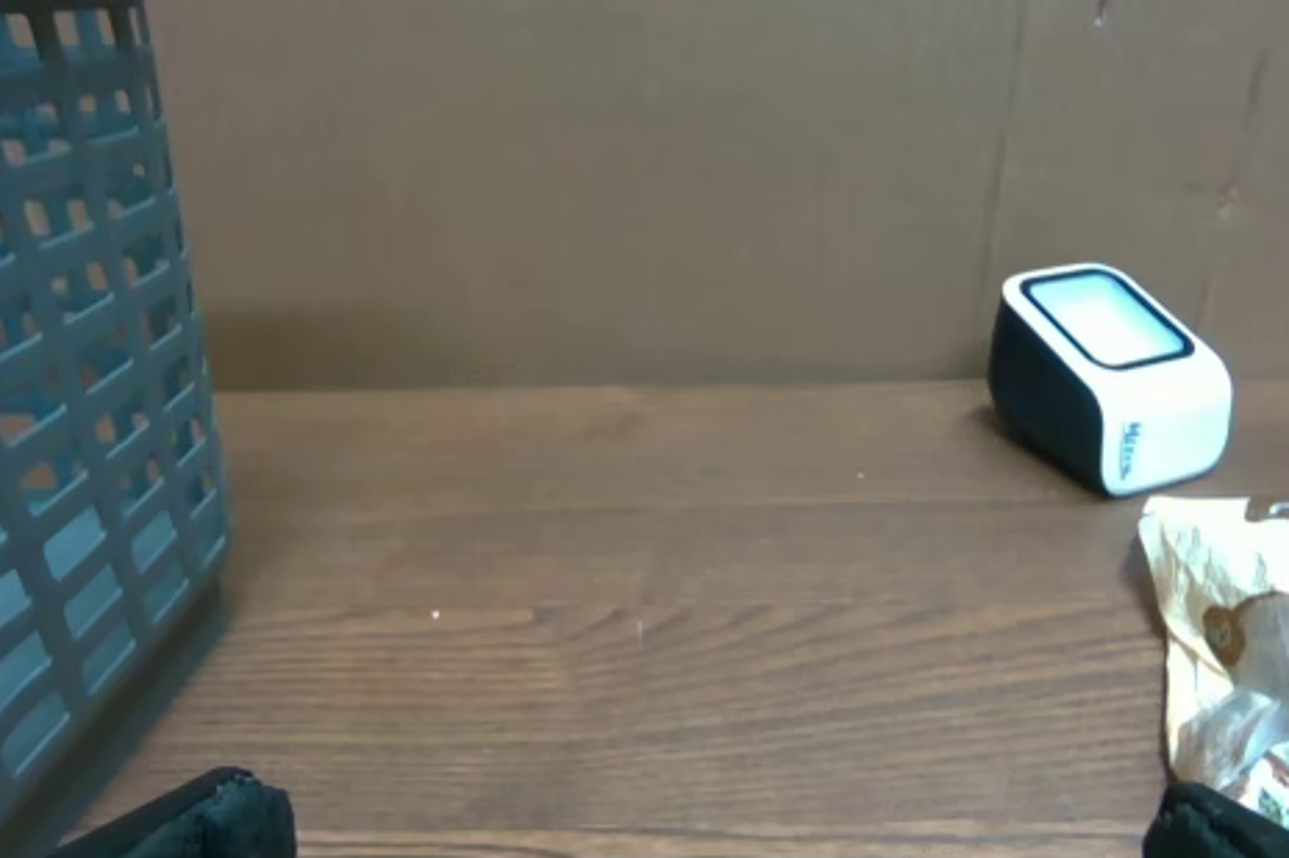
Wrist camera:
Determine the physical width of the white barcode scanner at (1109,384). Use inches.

That'd be about 4.0 in.

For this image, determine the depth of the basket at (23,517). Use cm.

25.6 cm.

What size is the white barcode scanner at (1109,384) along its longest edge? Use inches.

5.8 in, roughly.

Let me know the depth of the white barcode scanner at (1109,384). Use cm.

The camera is 45.8 cm from the white barcode scanner at (1109,384).

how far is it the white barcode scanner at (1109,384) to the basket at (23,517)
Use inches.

Approximately 17.8 in.

